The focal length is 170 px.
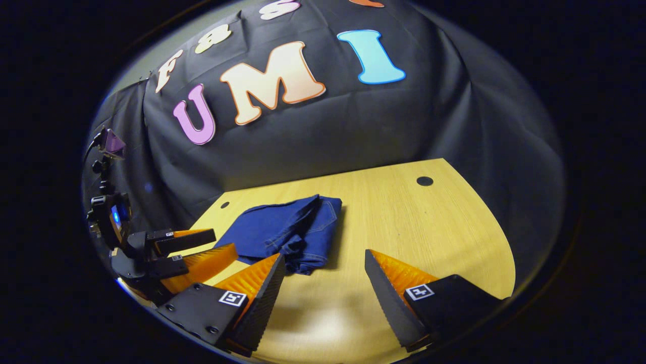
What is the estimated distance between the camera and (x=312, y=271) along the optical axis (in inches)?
11.73

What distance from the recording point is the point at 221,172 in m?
0.680

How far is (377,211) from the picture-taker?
15.76 inches

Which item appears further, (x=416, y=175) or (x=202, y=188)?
(x=202, y=188)

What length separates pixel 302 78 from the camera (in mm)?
419

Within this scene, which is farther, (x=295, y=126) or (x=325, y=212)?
(x=295, y=126)

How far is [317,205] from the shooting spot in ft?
1.355

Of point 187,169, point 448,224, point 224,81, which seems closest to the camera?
point 448,224

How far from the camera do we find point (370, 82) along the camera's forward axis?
406 millimetres

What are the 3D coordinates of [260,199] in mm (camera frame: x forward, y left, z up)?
(625, 261, -65)

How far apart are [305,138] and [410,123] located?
15.24 inches

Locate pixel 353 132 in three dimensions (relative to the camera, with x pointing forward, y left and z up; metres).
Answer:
(0.525, -0.101, 0.211)

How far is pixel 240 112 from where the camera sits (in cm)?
49.8

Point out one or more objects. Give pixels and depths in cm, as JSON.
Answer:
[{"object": "jeans", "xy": [288, 230], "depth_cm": 31.8}, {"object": "table", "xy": [414, 228], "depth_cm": 31.2}]

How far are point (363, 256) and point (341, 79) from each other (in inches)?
22.37

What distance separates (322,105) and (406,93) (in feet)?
0.970

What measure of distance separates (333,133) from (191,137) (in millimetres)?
680

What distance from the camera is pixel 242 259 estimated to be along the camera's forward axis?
0.342 meters
